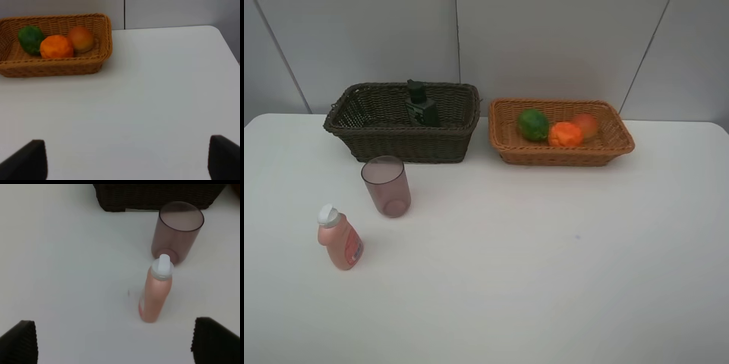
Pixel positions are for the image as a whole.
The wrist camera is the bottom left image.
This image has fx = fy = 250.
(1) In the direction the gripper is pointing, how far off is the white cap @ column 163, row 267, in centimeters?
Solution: 19.1cm.
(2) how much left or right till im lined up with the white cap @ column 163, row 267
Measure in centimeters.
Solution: Roughly 6.7cm to the right for the white cap @ column 163, row 267.
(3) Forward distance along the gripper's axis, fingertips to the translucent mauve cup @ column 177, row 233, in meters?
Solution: The translucent mauve cup @ column 177, row 233 is 0.269m ahead.
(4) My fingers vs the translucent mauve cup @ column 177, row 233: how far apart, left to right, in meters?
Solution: That's 0.102m to the right.
